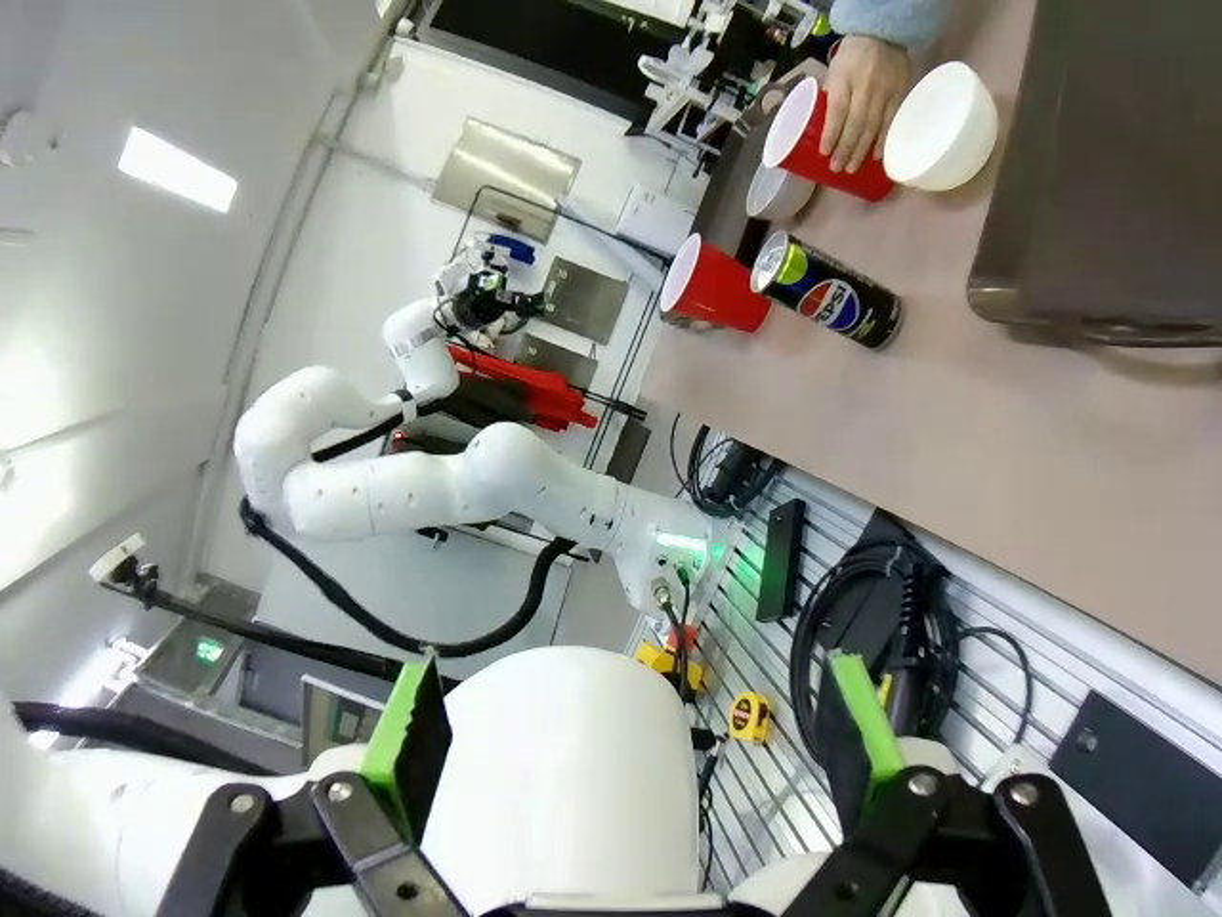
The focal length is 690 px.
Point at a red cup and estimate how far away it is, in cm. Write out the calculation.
Pixel: (707, 287)
Endpoints: (705, 321), (732, 258)
Apparent size = sqrt((732 - 705)^2 + (321 - 258)^2) = 69 px
Actual size ≈ 8.1 cm
Depth = focal length * actual size / apparent size = 690 * 8.1 / 69 = 81.0 cm
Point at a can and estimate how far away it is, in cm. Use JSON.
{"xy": [795, 276], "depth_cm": 47.5}
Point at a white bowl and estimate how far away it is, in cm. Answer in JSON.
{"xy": [944, 128], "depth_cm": 42.3}
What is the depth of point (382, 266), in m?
4.38
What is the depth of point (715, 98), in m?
3.05
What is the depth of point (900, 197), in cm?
56.2
